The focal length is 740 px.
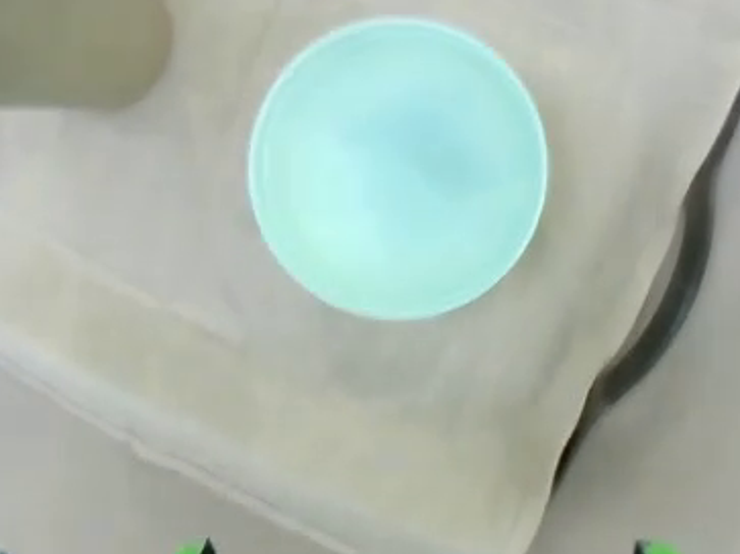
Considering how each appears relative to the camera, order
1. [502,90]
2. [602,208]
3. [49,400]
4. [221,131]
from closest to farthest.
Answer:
[502,90], [602,208], [221,131], [49,400]

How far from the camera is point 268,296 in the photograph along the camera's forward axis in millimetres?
349

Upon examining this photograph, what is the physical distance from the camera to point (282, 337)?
1.140 feet

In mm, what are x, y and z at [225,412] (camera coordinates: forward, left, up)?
(344, 69, -63)

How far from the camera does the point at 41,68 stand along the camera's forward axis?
0.843 feet

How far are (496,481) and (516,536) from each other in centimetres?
2.8

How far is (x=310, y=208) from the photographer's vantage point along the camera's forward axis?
0.289 meters

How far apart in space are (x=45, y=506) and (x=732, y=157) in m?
0.415

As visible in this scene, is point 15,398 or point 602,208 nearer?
point 602,208

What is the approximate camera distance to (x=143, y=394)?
347mm

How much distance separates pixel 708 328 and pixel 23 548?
0.411 metres

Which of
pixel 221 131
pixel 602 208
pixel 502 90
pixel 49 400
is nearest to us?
pixel 502 90

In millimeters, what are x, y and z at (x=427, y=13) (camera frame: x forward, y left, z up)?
(319, -24, 119)

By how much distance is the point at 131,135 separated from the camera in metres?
0.354

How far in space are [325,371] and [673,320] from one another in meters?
0.158

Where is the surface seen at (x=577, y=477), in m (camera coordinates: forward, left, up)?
(0.339, -0.100, -0.096)

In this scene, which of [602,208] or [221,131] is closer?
[602,208]

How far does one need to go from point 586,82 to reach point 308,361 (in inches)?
7.03

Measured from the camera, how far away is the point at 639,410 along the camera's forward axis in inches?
12.98

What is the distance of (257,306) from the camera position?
35.0 centimetres

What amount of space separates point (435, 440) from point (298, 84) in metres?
0.168

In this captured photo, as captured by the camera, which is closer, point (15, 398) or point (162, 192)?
point (162, 192)

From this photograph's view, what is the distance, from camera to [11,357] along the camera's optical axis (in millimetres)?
387
